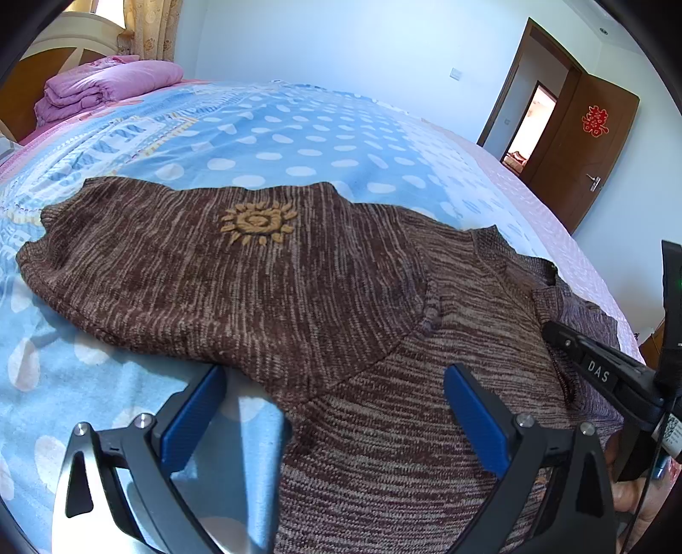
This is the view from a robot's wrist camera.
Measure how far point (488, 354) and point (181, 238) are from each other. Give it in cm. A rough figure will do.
Approx. 19 cm.

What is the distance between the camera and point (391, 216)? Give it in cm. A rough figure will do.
Approx. 19 cm.

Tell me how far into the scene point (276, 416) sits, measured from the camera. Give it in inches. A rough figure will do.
Approx. 4 in.

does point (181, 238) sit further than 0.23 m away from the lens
Nope.

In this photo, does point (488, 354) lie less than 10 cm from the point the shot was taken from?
Nope.

